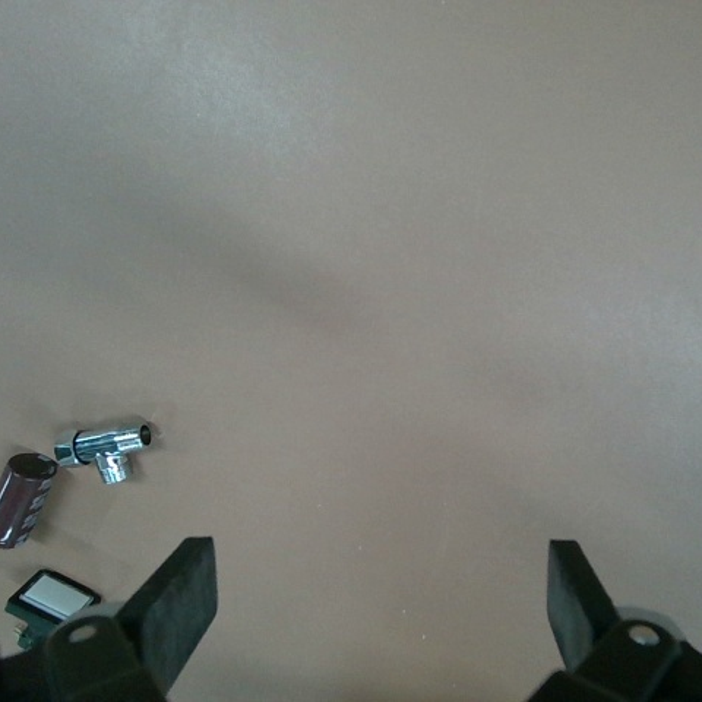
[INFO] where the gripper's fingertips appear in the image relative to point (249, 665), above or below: Above
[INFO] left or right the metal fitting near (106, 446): Left
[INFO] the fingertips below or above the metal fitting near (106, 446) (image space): Below
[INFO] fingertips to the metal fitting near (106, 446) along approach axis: 20.9 cm
